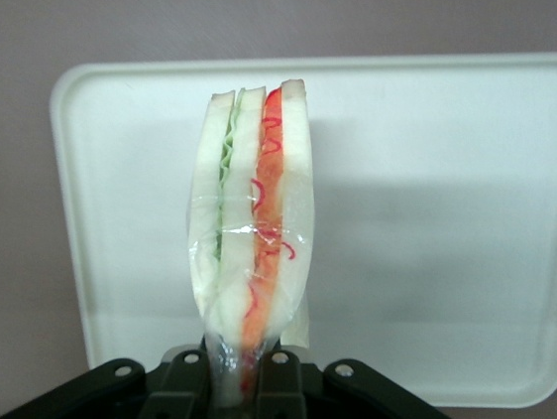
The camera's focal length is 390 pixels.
How far does the camera sit from the tray at (452,210)? No need to be exact. Answer: 280 mm.
Compute the norm of the vector from the tray at (452,210) to the sandwich at (251,230). No need to be exact. Answer: 198 mm.
The spot at (124,315) and the sandwich at (251,230): which one is nearer to the camera? Answer: The sandwich at (251,230).
Which is at a greater distance from the camera, the spot at (242,373) or the spot at (501,349)? Answer: The spot at (501,349).
If you stretched a string from the spot at (99,184) straight to the spot at (242,373), how long would it be? No need to be exact. Answer: 219 mm.
Give me the depth of the spot at (295,280). No need to be exact. Answer: 135 mm.
